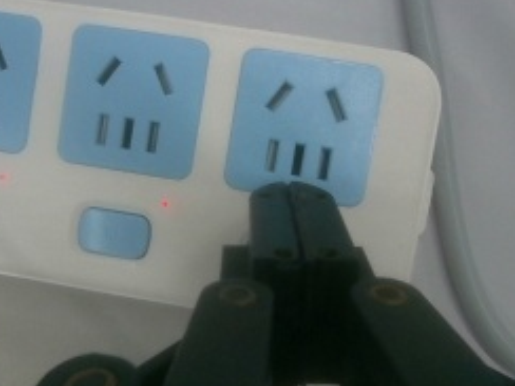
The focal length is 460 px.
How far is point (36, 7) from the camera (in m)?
0.11
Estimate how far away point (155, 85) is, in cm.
11.2
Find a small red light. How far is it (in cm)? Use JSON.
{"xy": [163, 203], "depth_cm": 11.3}
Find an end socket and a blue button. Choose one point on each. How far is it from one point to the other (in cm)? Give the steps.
End socket: at (302, 129), depth: about 11.0 cm
Blue button: at (112, 230), depth: about 11.4 cm
Gap in the image plane: about 5.3 cm
Depth gap = 11.4 - 11.0 = 0.4 cm
Straight-line distance = sqrt(gap in the image plane^2 + depth gap^2) = sqrt(5.3^2 + 0.4^2) = 5.3 cm
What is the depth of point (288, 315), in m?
0.08
